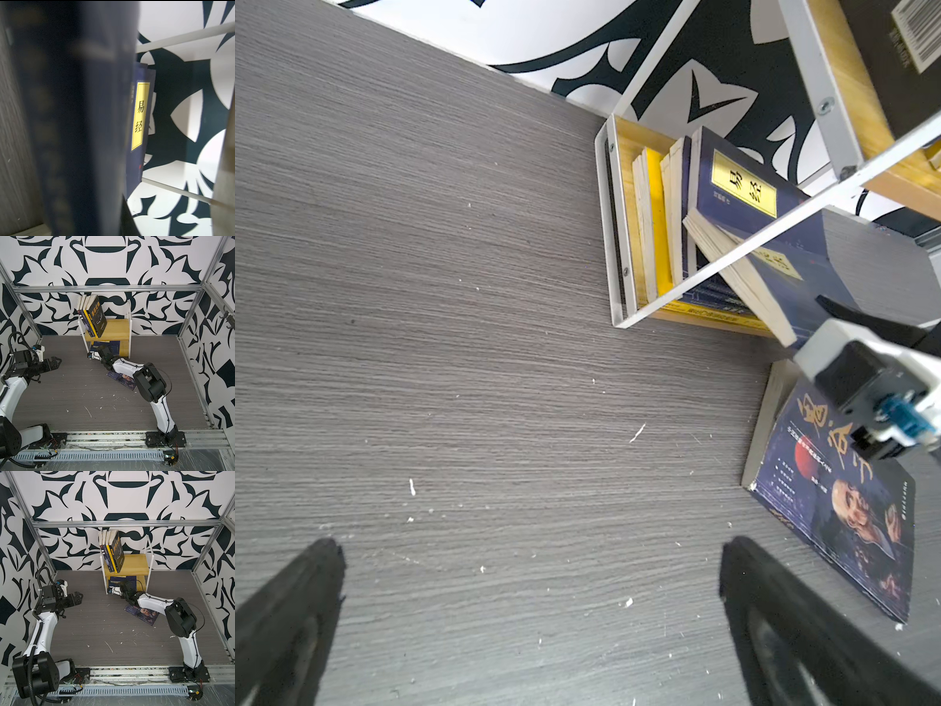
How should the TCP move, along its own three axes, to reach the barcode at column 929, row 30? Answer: Right: 7.7 inches / up: 5.0 inches / forward: 6.6 inches
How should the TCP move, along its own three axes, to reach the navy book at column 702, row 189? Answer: Right: 5.8 inches / up: 1.7 inches / forward: 11.0 inches
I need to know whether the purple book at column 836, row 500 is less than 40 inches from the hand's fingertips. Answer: Yes
